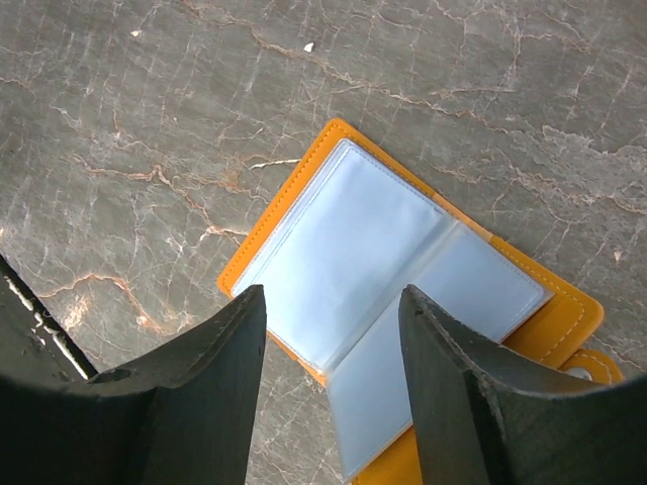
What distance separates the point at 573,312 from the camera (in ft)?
0.56

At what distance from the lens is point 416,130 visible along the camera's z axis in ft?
0.66

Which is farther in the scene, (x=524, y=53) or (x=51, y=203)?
(x=51, y=203)

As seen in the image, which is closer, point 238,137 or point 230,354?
point 230,354

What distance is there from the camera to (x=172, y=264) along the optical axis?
238 millimetres

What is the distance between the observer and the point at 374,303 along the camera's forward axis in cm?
19.0

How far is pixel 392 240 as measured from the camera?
18.7cm

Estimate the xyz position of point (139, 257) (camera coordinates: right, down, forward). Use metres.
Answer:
(-0.102, 0.008, 0.245)

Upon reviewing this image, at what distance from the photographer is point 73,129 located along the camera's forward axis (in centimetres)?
26.1

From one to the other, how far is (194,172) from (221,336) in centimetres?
15.6

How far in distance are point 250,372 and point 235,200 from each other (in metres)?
0.12

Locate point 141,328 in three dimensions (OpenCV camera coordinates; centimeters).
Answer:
(-10.1, 4.8, 24.3)

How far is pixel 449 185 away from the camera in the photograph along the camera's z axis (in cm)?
19.5

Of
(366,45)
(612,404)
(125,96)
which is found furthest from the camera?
(125,96)

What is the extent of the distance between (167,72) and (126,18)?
0.144ft

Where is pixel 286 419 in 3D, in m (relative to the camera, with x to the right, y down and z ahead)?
(-0.018, 0.088, 0.217)

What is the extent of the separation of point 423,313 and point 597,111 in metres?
0.13

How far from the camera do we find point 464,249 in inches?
6.85

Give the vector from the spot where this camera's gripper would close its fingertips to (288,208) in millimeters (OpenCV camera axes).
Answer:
(-19, -33, 60)

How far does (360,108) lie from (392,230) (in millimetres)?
64

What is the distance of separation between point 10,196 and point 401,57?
0.25m

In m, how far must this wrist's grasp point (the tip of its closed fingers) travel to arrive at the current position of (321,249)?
0.05

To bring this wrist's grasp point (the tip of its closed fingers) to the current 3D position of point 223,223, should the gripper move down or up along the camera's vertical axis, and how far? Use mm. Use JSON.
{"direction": "up", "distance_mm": 27}

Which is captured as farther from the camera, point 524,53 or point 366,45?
point 366,45

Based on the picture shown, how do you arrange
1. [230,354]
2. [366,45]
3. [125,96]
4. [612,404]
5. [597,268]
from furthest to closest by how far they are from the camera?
[125,96] → [366,45] → [597,268] → [230,354] → [612,404]

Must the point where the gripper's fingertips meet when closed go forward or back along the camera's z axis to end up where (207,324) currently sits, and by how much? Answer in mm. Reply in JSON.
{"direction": "back", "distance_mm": 42}

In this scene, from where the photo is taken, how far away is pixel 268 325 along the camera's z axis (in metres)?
0.21
